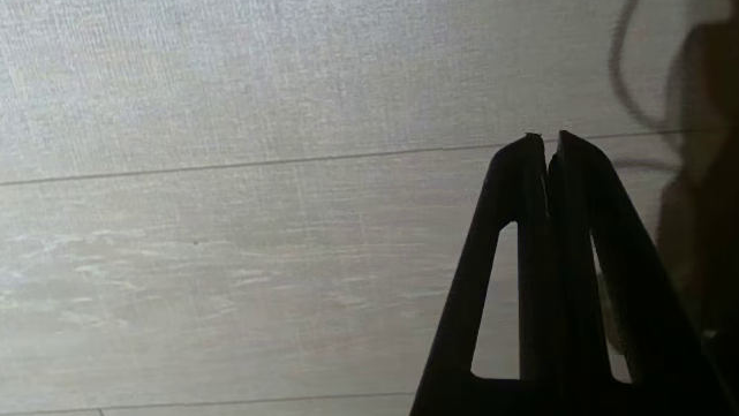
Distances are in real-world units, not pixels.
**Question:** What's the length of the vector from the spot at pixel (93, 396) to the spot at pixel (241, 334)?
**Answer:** 14.1cm.

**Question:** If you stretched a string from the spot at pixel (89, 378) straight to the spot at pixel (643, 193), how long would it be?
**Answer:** 43.9cm.

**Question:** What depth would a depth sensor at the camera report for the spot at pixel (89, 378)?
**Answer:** 61.7cm.

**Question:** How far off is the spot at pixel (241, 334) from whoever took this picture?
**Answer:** 57.4cm.

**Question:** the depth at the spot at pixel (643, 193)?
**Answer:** 47.2cm.

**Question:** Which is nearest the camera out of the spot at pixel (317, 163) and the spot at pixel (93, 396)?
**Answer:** The spot at pixel (317, 163).

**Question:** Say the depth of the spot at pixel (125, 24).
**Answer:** 48.4cm.

